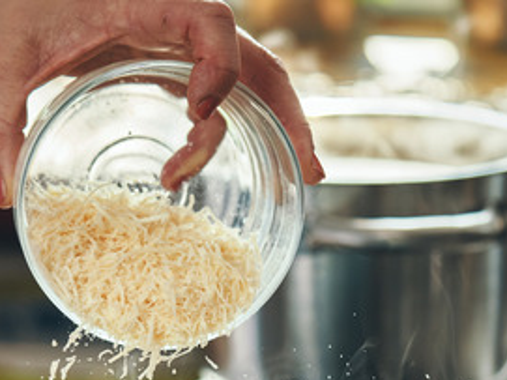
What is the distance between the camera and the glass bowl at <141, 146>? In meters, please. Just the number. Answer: 1.17
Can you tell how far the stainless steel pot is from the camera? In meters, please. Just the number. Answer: 1.25
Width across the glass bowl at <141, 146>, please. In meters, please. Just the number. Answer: 0.13
